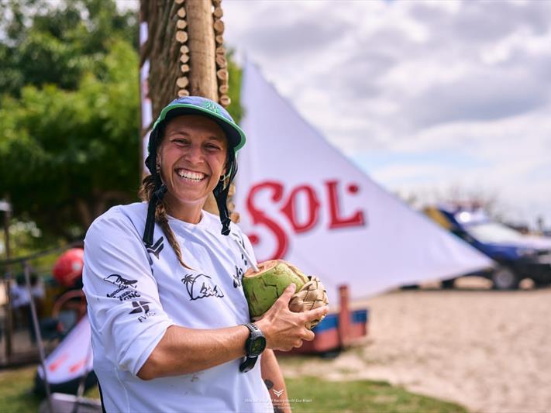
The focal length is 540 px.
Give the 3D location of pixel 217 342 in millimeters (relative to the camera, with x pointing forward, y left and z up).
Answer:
(1400, 150, -350)

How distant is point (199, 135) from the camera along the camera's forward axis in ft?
5.41

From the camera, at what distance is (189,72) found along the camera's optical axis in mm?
2383

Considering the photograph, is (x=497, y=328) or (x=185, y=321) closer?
(x=185, y=321)

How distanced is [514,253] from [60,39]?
43.1 feet

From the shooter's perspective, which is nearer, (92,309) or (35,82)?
(92,309)

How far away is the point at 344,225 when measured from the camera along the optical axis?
7502mm

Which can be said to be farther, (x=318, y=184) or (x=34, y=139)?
(x=34, y=139)

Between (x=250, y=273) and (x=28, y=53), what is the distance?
13.5 metres

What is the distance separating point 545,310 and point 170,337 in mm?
11027

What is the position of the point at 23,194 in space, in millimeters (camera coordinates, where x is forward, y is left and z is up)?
(11378, 5265, 259)

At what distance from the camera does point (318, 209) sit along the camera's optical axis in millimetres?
7570

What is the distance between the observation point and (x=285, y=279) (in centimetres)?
168

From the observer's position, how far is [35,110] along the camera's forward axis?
10.6 m

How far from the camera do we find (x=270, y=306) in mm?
1619

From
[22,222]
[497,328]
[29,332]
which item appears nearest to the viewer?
[497,328]

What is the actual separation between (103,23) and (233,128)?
13975 millimetres

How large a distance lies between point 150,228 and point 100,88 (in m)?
10.2

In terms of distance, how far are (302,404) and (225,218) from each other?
4.28 metres

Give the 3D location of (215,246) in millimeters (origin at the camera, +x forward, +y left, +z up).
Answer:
(1658, 185, -121)

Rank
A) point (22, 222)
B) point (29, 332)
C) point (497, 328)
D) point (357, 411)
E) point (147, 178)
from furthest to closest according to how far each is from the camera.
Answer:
1. point (22, 222)
2. point (29, 332)
3. point (497, 328)
4. point (357, 411)
5. point (147, 178)

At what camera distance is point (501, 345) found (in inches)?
325

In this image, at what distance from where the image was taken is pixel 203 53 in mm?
2416
